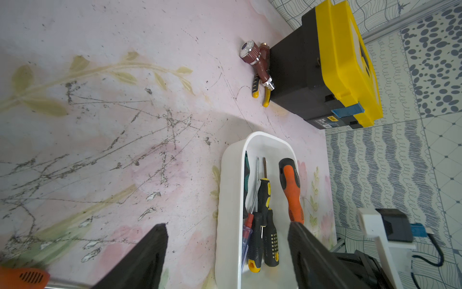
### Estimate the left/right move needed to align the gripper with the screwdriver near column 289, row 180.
4.0 in right.

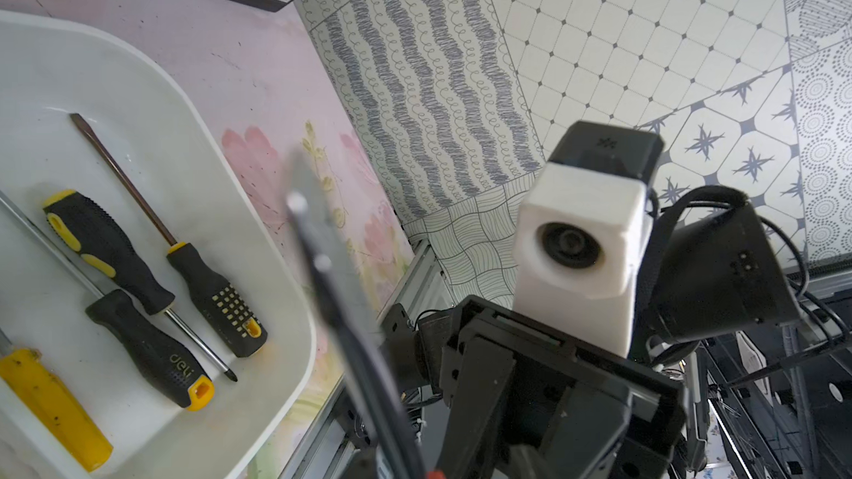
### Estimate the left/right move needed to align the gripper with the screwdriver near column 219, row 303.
6.6 in left.

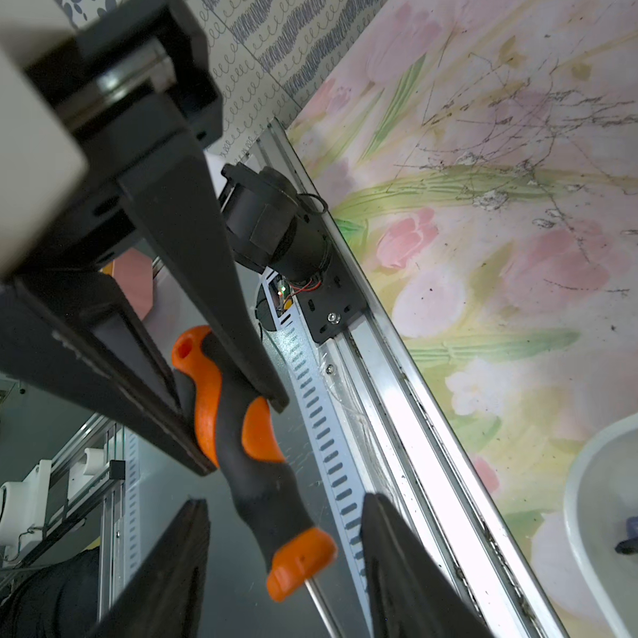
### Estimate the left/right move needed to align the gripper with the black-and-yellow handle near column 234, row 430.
0.6 in left.

